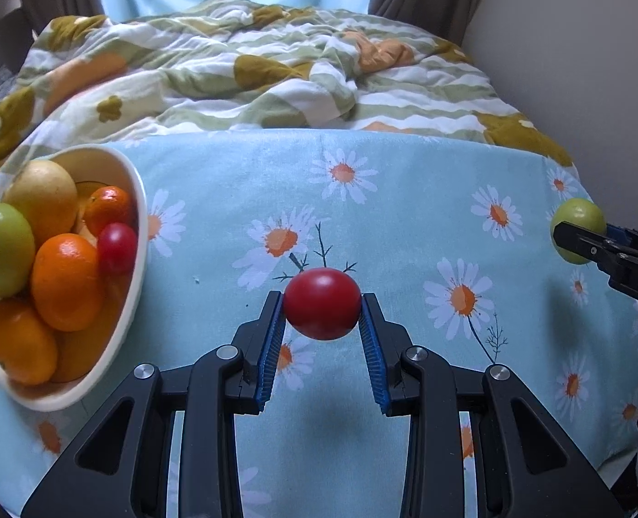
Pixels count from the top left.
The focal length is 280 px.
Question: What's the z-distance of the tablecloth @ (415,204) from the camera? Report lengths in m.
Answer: Depth: 0.208 m.

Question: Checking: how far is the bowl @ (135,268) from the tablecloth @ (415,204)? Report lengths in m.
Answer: I get 0.197 m.

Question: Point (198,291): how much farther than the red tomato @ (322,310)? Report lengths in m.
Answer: 0.055 m behind.

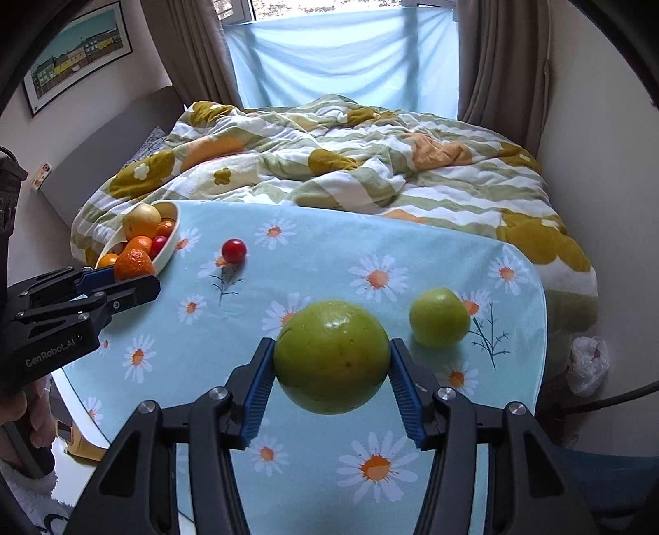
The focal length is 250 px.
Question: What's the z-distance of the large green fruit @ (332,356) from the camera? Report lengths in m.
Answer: Depth: 0.094 m.

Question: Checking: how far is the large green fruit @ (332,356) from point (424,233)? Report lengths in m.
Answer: I get 0.237 m.

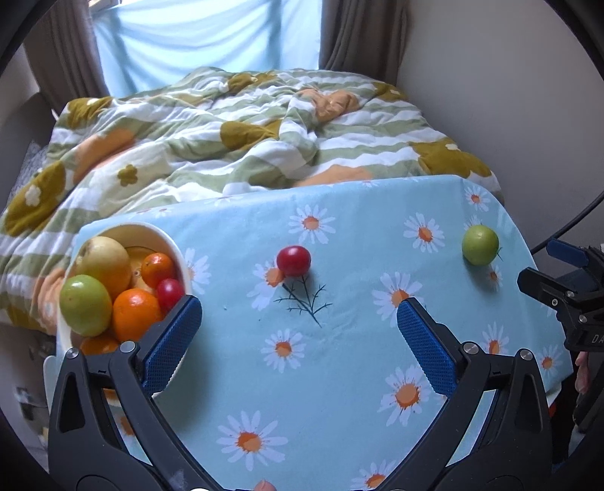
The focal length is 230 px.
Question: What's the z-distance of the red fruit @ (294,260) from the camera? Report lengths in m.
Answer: Depth: 0.216 m.

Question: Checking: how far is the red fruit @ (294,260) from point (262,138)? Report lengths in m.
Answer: I get 0.468 m.

